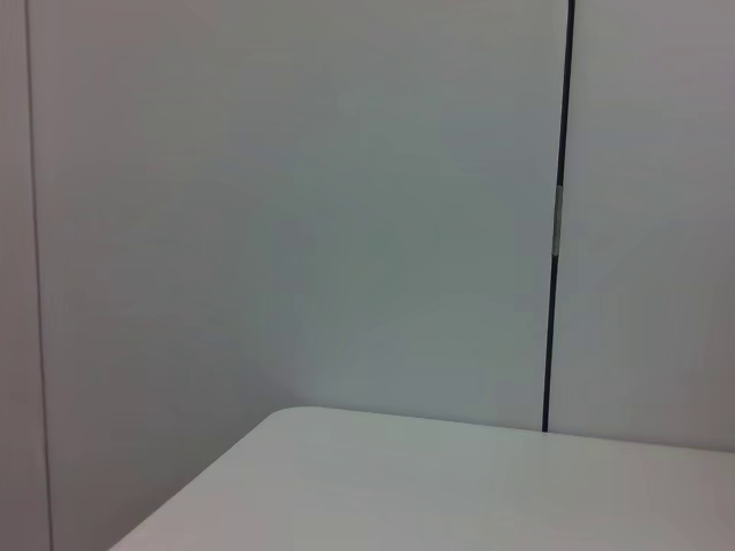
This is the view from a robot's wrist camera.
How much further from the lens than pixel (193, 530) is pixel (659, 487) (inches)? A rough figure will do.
2 inches
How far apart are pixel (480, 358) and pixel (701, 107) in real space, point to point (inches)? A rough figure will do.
8 inches
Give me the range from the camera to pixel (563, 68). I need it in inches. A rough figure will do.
17 inches
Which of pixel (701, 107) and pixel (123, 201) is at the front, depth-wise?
Pixel (701, 107)
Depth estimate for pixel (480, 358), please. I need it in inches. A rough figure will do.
19 inches
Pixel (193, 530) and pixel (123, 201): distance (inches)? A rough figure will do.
11 inches
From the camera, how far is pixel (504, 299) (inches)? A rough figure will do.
19 inches
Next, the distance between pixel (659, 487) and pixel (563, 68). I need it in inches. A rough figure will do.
10 inches
